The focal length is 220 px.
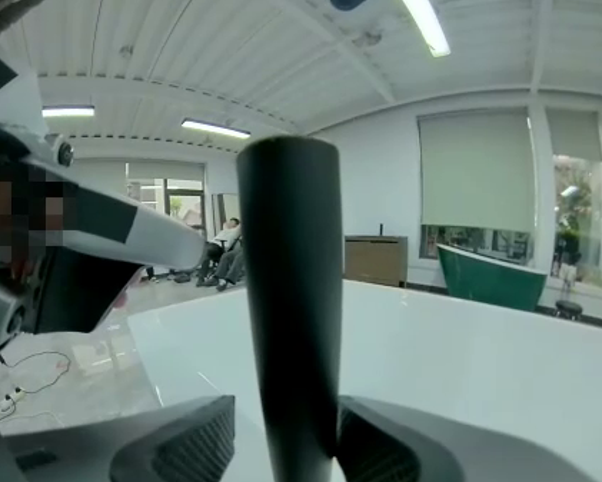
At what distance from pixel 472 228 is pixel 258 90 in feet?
11.413

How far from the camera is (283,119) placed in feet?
12.369

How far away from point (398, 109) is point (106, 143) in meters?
5.146

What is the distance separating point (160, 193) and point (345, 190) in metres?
3.653

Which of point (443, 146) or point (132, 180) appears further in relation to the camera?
point (132, 180)

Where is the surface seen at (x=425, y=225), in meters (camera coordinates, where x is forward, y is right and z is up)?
(2.957, 1.793, 0.280)

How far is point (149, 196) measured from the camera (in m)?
3.878

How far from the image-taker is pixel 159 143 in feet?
12.852

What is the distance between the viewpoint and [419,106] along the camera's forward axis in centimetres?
291.4

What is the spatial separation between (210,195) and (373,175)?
3.408 meters

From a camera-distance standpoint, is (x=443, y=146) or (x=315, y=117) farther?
(x=315, y=117)

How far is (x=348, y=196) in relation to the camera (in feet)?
12.632

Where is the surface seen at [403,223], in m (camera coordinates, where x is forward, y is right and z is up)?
(3.171, 1.553, 0.297)

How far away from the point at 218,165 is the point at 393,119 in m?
3.684

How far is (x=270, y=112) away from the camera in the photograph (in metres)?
3.561

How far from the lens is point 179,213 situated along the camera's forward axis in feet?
14.063

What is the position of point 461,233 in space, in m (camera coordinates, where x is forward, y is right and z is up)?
(2.620, 2.166, 0.180)

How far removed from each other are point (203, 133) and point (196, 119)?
0.769m

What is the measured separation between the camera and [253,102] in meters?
3.210

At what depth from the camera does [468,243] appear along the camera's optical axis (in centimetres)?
255.2
